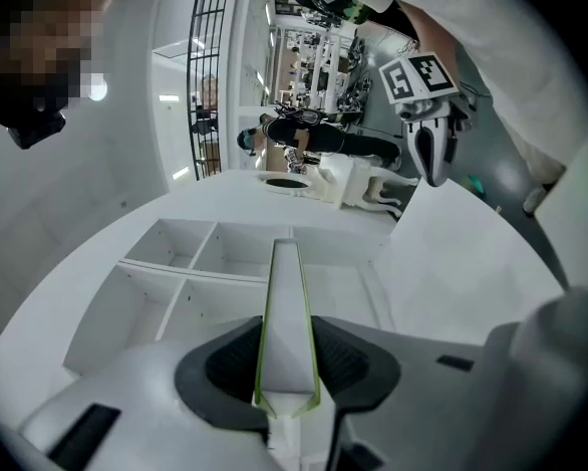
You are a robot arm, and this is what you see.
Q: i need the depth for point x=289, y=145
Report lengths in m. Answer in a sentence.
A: The depth is 1.29 metres.
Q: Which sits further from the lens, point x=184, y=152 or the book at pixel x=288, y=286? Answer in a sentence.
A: Point x=184, y=152 lies farther out.
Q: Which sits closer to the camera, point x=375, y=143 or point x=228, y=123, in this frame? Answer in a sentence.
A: Point x=375, y=143 is in front.
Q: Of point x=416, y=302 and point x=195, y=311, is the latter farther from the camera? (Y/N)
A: N
